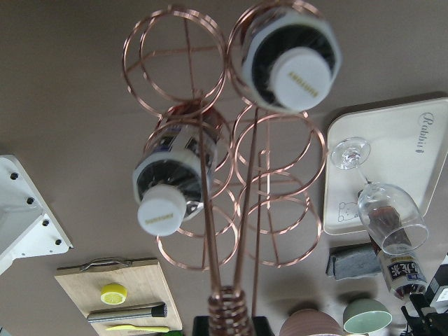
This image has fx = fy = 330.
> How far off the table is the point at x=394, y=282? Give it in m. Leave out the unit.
0.17
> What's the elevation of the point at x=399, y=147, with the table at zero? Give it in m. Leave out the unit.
0.00
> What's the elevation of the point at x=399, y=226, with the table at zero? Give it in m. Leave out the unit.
0.14
